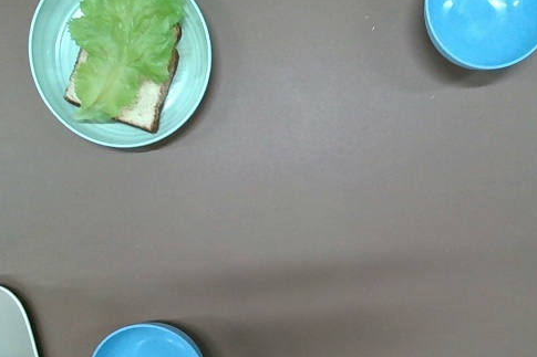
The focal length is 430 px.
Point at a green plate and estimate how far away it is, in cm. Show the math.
Pixel: (52, 49)
Opposite edges: (29, 58), (210, 58)
Span in pixels = 210 - 29 = 181 px
Physical span ≈ 20.2 cm
Depth = focal length × physical span / span in pixels = 430 × 20.2 / 181 = 48.0 cm
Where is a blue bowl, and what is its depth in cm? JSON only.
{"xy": [487, 18], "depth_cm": 46.9}
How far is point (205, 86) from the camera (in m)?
0.48
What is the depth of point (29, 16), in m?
0.49
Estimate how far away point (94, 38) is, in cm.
45.2
